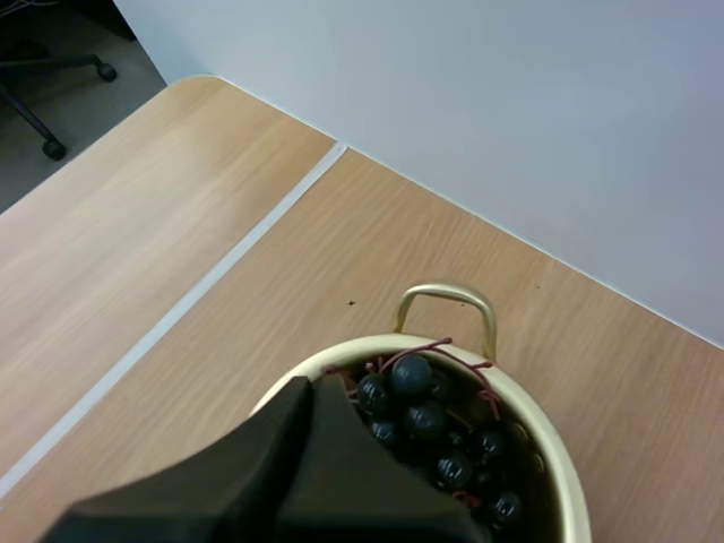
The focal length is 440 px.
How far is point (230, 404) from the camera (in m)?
0.30
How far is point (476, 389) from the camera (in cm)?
22.1
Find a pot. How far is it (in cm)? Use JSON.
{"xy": [561, 514], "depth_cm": 18.4}
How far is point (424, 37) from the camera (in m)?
0.24
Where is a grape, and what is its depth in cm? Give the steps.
Location: (411, 378)
Edge pixels: (391, 375), (431, 375)
Size in pixels = 431 - 391 = 40 px
True size ≈ 1.9 cm
Distance = focal length × true size / size in pixels = 440 × 1.9 / 40 = 20.9 cm
